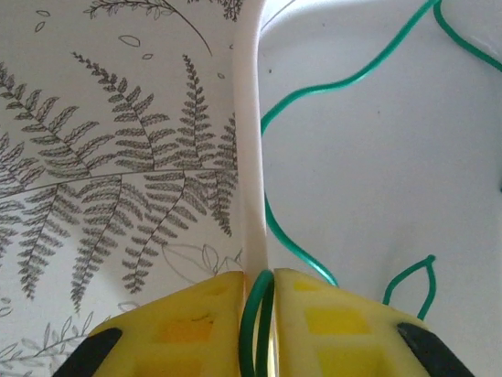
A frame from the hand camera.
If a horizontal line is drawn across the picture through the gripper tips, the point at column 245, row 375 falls below it.
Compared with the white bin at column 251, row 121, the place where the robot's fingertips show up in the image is lower.
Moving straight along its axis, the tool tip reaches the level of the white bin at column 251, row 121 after 15 mm.
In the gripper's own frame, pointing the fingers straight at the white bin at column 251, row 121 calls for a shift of 2 mm to the left and 41 mm up.
